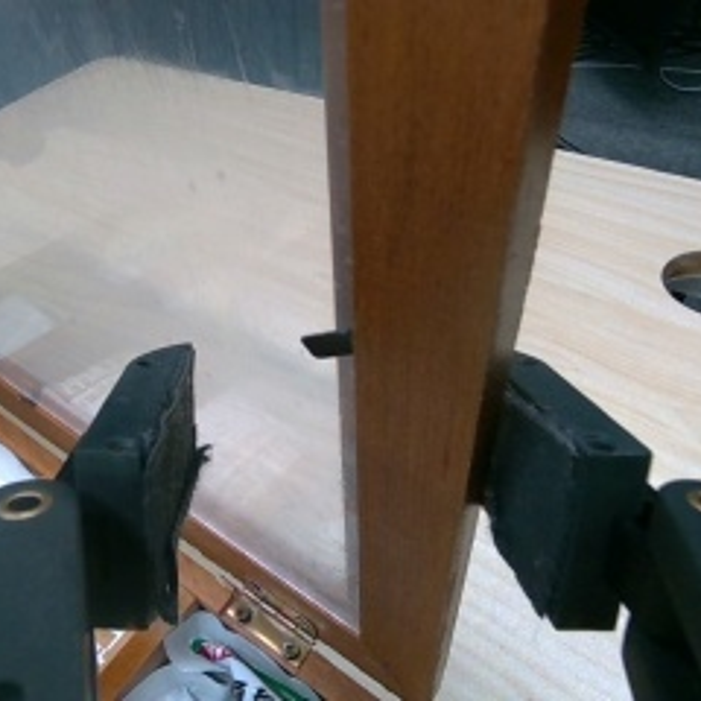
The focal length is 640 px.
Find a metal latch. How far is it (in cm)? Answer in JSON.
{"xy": [258, 617], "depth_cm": 16.6}
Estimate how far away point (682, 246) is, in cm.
31.7
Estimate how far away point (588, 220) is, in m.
0.34
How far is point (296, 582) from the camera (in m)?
0.15
